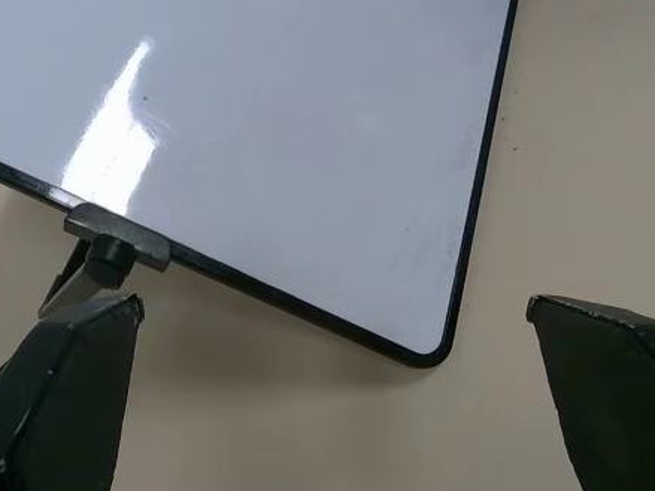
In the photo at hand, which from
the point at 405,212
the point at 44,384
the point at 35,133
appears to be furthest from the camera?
the point at 405,212

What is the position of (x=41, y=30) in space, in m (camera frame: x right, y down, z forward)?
(-0.077, -0.058, 0.155)

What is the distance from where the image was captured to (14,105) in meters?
0.144

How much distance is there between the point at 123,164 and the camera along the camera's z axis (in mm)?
153

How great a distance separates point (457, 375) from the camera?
194 mm

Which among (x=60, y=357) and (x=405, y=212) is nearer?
(x=60, y=357)

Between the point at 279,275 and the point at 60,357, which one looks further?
the point at 279,275

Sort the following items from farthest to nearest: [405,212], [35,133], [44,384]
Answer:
[405,212] → [35,133] → [44,384]

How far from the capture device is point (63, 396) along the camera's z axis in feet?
0.213

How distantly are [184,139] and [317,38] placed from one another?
0.231 ft

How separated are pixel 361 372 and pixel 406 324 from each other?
0.028 m

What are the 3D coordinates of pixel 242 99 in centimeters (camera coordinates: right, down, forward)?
(-2.6, -4.5, 18.1)

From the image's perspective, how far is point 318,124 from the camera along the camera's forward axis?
19.4 cm

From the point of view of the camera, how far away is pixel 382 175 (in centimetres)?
20.0

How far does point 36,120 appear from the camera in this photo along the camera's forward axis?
145 mm

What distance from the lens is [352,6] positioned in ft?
0.731

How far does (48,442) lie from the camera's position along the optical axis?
0.061 m

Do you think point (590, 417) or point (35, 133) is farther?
point (35, 133)

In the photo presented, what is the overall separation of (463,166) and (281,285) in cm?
9.1

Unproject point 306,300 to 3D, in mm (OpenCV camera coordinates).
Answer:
(-6, 16, 167)

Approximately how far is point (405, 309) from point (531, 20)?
172 mm

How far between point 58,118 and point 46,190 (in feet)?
0.069

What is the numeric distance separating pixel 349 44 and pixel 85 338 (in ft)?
0.556
